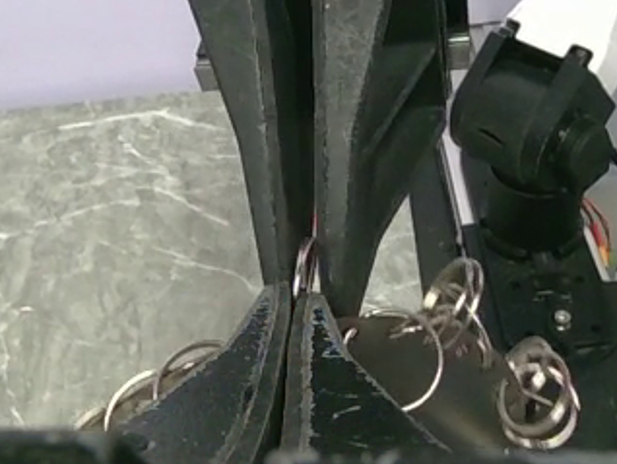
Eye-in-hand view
Operator: Where along the depth axis is the surface at (464, 30), counting from the camera? Use cm. No need to be exact.
Robot: 20 cm
Operator: What's the distance to the surface at (544, 103) from the camera position? Use cm. No need to be exact.
Robot: 41 cm
Operator: Is the separation between the surface at (103, 175) and the camera under 41 cm?
Robot: no
Operator: What is the direct line distance between the surface at (464, 30) and the surface at (103, 175)? Use cm. No need to be exact.
Robot: 49 cm
Operator: Determine whether the surface at (156, 280) is positioned at a distance of less than 40 cm from the camera.
Robot: no
Operator: How far from the camera would you say the surface at (43, 220) is? Use cm. No need to be exact.
Robot: 61 cm
Operator: Out of the surface at (286, 416) and the surface at (175, 162), which one is the farther away?
Robot: the surface at (175, 162)
Operator: Based on this photo, what's the distance between the surface at (156, 280) and the surface at (544, 103)? Use cm. No need to be exact.
Robot: 29 cm
